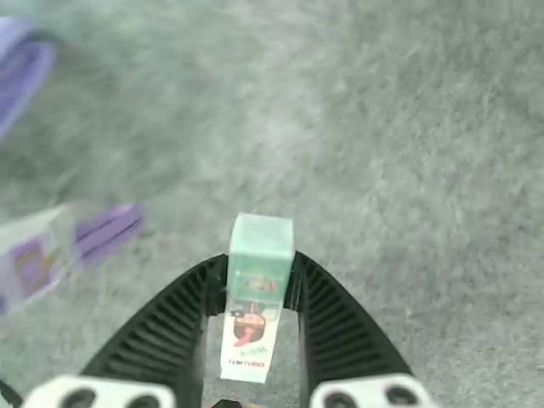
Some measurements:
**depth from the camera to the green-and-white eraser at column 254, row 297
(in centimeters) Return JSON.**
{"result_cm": 12.5}

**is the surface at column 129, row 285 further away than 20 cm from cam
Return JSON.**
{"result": true}

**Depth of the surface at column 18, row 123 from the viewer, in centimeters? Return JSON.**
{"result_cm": 21.7}

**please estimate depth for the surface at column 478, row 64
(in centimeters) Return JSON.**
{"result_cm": 19.7}

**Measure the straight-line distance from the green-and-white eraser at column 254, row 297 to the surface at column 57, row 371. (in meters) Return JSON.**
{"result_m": 0.241}

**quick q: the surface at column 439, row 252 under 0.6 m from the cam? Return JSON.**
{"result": true}

